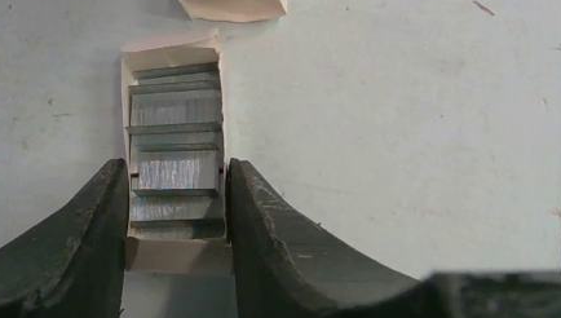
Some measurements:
the surface at (504,256) distance to camera - 14.9 centimetres
measured distance the surface at (445,107) to the surface at (380,132) - 1.9 centimetres
camera range to the surface at (445,107) - 16.2 centimetres
the surface at (241,109) depth value - 16.3 centimetres
measured distance the surface at (241,109) to the surface at (464,138) - 6.1 centimetres
range to the surface at (175,69) - 15.4 centimetres
the surface at (380,132) depth from viewpoint - 16.0 centimetres
